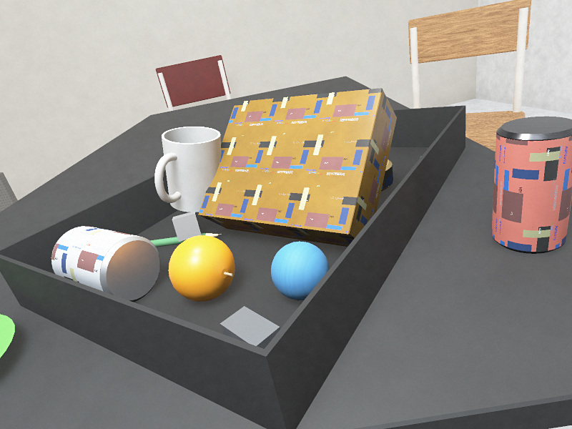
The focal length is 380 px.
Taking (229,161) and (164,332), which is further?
(229,161)

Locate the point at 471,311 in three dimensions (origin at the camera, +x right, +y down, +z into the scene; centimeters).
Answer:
(15.8, 8.2, 32.6)

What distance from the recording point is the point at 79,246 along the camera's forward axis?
1.388ft

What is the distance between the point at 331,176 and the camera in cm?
42.2

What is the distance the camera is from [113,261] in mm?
395

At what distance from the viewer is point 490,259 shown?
0.384 metres

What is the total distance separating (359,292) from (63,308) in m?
0.293

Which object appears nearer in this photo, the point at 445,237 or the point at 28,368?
the point at 28,368

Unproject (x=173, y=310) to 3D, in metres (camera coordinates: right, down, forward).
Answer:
(-0.118, 0.101, 0.401)

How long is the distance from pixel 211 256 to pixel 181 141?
235 millimetres

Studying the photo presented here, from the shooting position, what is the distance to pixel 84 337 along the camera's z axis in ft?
1.288

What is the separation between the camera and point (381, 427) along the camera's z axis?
0.250 m

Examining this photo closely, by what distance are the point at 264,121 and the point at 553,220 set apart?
0.339 m

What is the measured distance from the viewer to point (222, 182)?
506 mm

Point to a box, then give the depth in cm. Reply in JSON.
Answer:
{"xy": [303, 166], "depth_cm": 44.6}

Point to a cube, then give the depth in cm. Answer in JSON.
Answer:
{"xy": [186, 226], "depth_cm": 50.6}

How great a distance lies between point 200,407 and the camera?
0.949ft

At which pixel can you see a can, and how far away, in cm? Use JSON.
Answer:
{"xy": [108, 261], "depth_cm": 39.1}

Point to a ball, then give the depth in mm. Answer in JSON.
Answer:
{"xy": [298, 269], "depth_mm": 346}

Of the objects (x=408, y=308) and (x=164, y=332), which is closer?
(x=164, y=332)

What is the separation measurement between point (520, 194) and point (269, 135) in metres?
0.287
